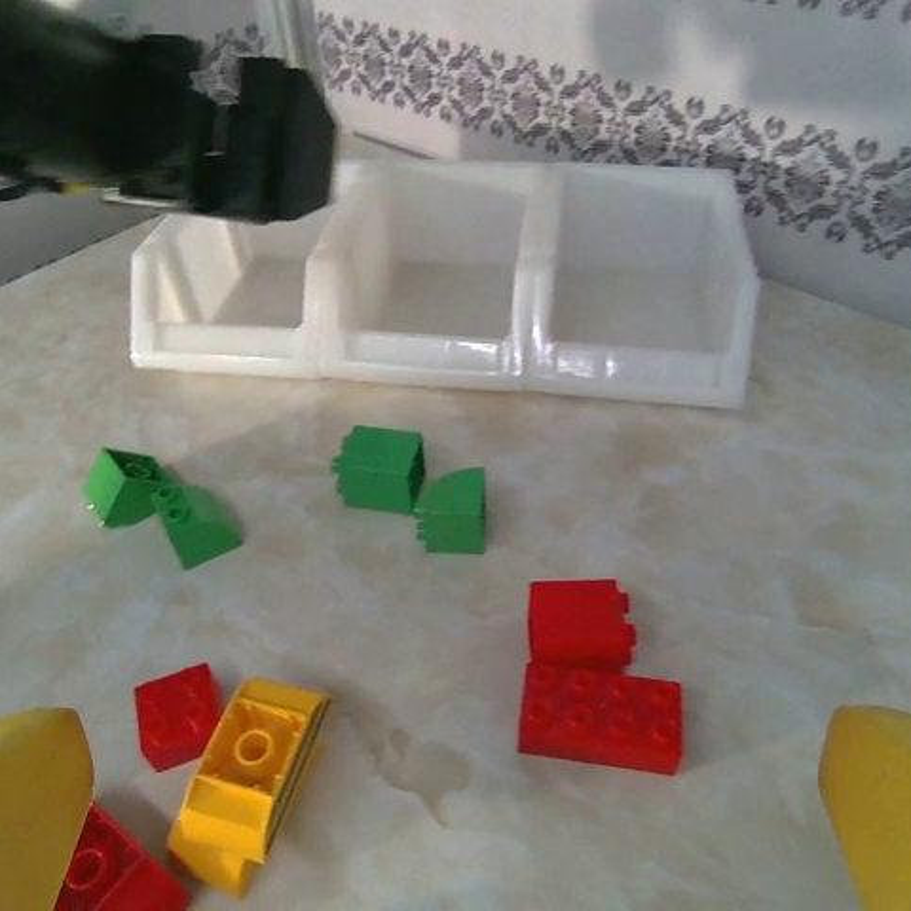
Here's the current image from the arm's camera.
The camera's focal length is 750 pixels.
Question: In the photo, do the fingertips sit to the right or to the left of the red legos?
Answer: Left

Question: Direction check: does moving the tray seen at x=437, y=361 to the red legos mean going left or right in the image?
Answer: Right

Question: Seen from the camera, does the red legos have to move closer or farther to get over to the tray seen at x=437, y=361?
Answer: Farther

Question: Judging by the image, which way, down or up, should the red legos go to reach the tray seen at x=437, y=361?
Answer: Up

